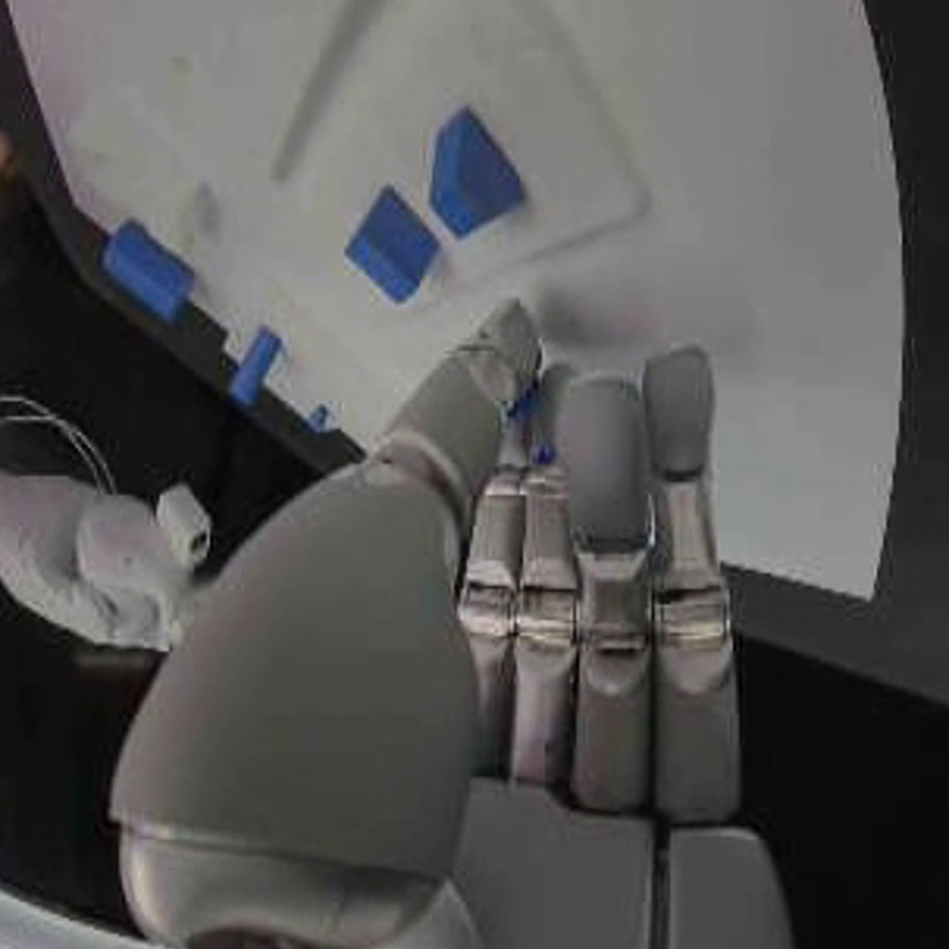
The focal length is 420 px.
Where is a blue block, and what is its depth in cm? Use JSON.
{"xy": [474, 183], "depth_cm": 7.5}
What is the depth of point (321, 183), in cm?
12.0
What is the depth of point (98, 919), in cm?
100.5
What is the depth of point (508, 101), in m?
0.067
